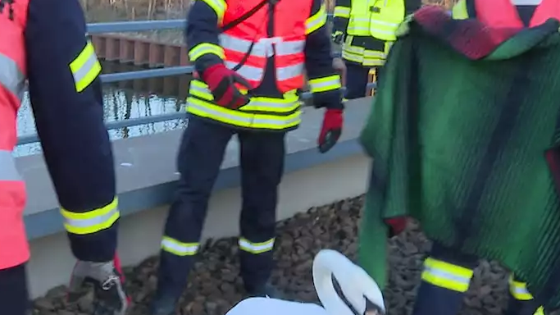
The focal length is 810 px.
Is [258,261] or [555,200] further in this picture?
[258,261]

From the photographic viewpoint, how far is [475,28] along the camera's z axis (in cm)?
345

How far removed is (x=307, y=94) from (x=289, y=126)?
1.61 metres

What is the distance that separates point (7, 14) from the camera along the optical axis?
5.39 feet

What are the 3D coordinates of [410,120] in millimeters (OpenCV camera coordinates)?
(587, -168, 3736)

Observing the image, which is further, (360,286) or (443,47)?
(443,47)

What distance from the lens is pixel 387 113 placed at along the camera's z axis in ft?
12.0

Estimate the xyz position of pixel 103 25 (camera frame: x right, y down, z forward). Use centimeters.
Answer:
(-107, -80, 484)

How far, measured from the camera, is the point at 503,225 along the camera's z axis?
140 inches

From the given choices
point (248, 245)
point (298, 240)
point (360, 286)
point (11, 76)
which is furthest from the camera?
point (298, 240)

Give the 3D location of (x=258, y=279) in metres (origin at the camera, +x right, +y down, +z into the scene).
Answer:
(-0.12, 0.66, 4.38)

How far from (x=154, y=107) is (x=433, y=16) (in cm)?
1060

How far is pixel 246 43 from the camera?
12.5 feet

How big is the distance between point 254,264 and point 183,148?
806 millimetres

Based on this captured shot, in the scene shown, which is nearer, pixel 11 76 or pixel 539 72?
pixel 11 76

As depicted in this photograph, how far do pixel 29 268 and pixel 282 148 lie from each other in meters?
1.38

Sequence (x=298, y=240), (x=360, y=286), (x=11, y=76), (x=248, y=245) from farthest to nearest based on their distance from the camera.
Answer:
(x=298, y=240)
(x=248, y=245)
(x=360, y=286)
(x=11, y=76)

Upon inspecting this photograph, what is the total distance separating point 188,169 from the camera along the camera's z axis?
3904 millimetres

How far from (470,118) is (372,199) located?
0.56 metres

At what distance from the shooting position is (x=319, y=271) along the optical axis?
10.1ft

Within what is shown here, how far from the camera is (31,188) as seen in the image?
3.98m

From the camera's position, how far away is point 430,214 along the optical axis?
12.2 ft

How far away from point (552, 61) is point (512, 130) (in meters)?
0.32
